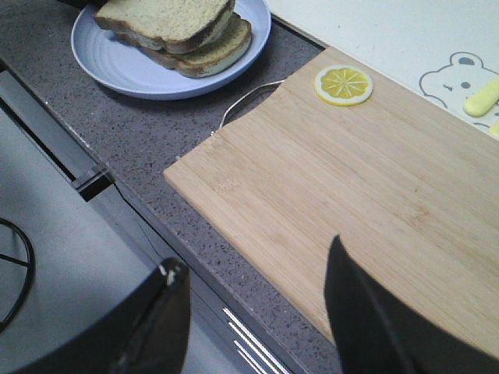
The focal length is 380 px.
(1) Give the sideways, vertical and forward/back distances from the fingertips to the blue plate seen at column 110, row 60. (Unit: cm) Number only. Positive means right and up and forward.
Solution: -16.4, 4.1, 36.8
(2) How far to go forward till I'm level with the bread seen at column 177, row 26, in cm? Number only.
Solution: 32.9
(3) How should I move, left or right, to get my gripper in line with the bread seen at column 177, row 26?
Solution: left
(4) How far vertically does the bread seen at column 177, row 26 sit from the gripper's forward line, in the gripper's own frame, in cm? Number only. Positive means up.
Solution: 7.7
